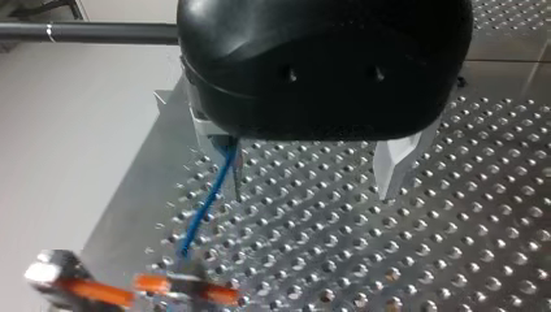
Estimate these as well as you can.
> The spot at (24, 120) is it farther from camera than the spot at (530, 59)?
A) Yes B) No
A
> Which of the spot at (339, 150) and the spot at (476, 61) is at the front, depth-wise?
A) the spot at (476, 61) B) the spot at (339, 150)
B
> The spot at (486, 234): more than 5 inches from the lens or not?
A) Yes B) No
A
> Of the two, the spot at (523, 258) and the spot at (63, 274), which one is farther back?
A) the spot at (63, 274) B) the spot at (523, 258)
B
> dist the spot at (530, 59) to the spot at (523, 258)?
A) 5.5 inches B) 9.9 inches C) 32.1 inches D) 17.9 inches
B
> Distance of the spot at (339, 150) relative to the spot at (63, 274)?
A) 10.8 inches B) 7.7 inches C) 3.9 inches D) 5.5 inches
A
